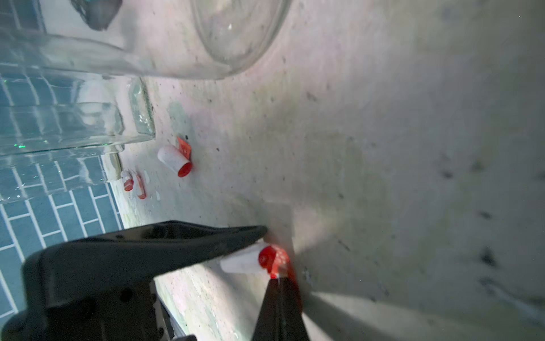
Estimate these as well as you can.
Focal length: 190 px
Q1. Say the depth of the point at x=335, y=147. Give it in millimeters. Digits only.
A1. 61

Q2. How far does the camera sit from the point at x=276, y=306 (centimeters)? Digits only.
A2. 7.7

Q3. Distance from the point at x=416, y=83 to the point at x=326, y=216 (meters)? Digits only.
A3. 0.044

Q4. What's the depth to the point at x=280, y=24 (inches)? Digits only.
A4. 2.5

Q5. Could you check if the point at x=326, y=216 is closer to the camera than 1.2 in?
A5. No

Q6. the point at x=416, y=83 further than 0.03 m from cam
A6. Yes

